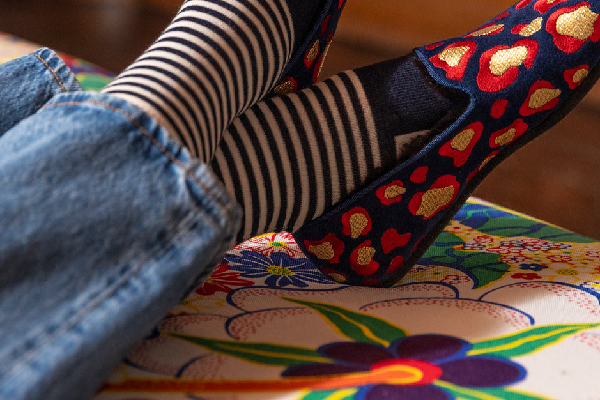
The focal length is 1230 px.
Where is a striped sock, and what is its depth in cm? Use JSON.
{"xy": [327, 142], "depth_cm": 74.5}
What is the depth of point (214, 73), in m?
0.68
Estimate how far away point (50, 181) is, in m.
0.59
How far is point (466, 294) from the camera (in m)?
0.72
